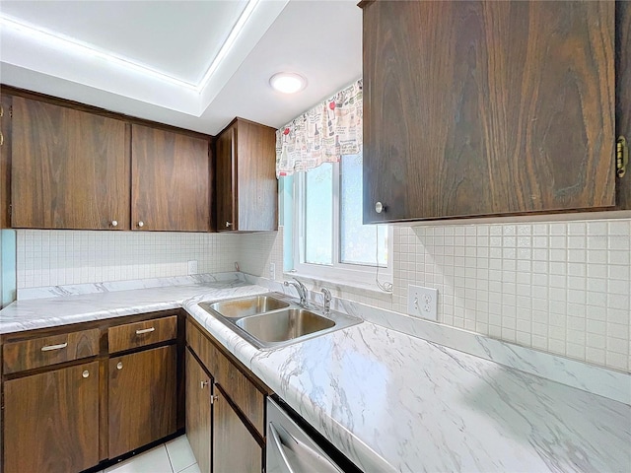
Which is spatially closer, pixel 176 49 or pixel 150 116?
pixel 176 49

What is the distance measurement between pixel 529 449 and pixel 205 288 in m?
2.04

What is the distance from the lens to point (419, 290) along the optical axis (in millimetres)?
1103

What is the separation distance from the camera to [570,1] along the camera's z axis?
477mm

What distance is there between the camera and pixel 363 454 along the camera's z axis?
1.73ft

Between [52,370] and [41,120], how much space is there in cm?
133

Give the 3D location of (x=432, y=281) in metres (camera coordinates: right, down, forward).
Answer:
(0.46, 0.18, 1.07)

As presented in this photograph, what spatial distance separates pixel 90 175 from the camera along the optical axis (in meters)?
1.66

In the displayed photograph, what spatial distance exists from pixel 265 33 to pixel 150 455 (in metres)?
2.27

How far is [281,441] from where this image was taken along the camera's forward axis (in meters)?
0.77

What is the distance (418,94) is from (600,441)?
0.86m

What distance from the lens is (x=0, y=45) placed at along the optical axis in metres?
1.19

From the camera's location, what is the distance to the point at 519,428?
58 centimetres

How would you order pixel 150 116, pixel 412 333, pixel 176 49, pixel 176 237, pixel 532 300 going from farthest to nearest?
pixel 176 237
pixel 150 116
pixel 176 49
pixel 412 333
pixel 532 300

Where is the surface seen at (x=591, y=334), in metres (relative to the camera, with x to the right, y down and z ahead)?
(0.73, 0.26, 0.72)

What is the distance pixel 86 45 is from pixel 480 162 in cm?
187

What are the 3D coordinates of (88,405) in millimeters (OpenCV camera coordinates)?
(-1195, 889, 1431)

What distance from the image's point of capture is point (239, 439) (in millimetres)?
1007

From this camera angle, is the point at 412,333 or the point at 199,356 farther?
the point at 199,356

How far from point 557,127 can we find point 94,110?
7.24 feet

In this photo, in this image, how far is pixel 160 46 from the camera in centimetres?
136

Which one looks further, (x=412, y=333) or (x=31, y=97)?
(x=31, y=97)

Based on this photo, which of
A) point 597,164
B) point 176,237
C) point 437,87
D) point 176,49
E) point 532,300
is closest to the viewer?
point 597,164
